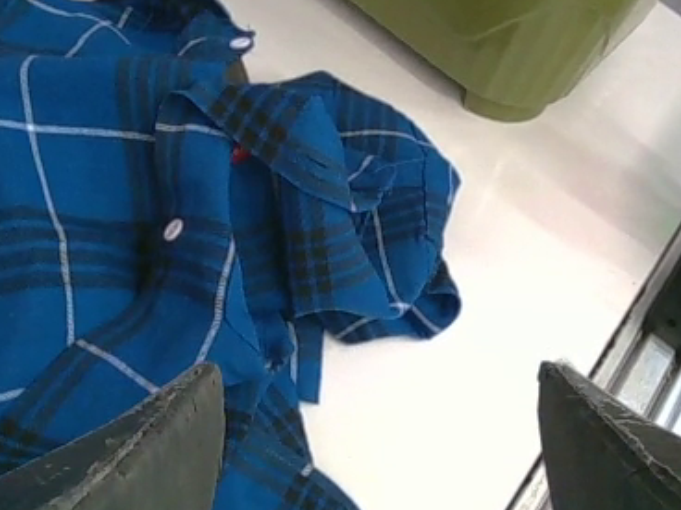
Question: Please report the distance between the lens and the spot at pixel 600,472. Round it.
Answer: Roughly 10 centimeters from the viewpoint.

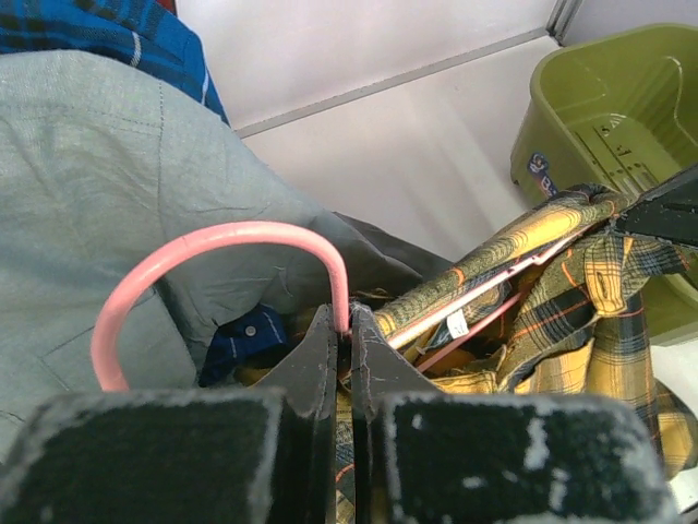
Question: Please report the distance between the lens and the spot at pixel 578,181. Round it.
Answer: Roughly 49 centimeters from the viewpoint.

